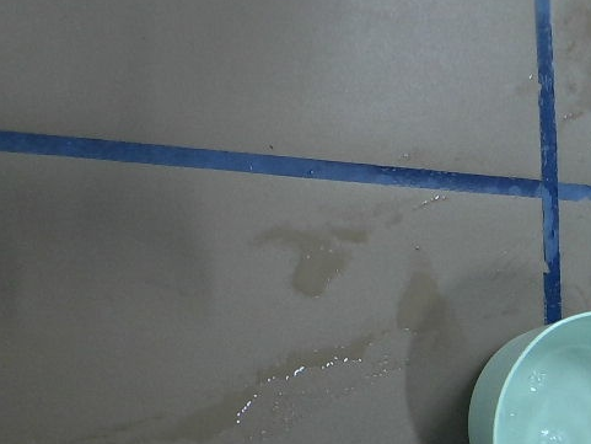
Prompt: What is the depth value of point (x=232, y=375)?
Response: 27.0cm.

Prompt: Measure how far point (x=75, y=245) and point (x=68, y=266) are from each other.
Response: 1.0cm.

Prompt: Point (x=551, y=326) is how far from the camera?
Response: 25.7cm.

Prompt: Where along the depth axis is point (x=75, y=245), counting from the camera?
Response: 26.3cm.

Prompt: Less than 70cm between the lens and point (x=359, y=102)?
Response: Yes.

